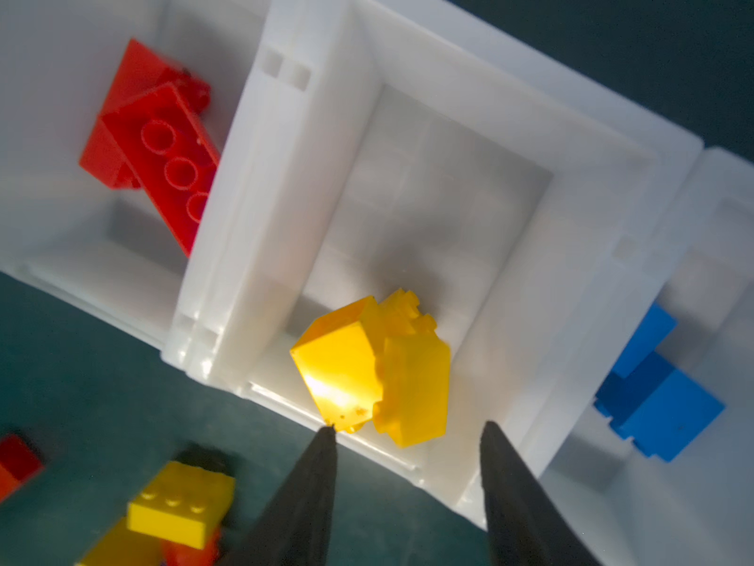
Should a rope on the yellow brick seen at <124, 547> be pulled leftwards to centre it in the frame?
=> no
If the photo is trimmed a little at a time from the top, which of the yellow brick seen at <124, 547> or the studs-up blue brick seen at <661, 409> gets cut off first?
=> the studs-up blue brick
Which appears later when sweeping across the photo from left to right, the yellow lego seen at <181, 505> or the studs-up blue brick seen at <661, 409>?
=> the studs-up blue brick
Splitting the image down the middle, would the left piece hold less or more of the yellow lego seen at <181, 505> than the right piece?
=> more
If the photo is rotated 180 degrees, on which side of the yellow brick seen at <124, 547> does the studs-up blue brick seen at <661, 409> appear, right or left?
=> left
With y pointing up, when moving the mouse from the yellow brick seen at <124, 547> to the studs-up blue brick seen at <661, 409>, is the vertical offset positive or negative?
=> positive
